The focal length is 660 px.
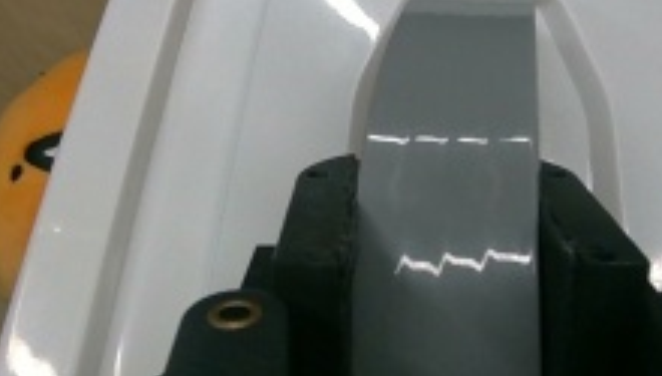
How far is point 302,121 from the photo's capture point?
0.137m

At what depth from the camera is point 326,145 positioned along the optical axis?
0.438 feet

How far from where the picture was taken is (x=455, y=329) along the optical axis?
0.079 m

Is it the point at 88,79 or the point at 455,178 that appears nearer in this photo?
the point at 455,178

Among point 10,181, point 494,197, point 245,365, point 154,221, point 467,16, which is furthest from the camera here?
point 10,181

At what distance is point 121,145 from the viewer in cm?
13.2

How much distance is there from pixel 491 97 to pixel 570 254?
2.7 centimetres

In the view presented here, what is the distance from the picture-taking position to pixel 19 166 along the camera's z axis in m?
0.210

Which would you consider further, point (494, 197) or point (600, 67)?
point (600, 67)

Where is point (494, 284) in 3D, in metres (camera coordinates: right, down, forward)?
(0.020, 0.012, 0.080)

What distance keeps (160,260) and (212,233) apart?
0.010m

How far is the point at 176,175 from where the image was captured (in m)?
0.133

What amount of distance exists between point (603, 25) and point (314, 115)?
7.1cm

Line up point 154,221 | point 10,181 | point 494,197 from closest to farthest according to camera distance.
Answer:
1. point 494,197
2. point 154,221
3. point 10,181

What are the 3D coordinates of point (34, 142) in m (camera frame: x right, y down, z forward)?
(-0.093, -0.014, 0.212)

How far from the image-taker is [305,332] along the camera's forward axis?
7.5 centimetres

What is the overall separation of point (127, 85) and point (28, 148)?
87 millimetres

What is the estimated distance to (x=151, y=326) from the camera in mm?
115

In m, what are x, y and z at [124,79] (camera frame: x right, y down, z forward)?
(-0.044, -0.023, 0.142)

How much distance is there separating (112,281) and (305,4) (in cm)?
7.8

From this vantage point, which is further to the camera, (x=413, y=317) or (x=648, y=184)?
(x=648, y=184)

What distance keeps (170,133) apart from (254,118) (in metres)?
0.018

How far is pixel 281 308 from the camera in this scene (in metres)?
0.071
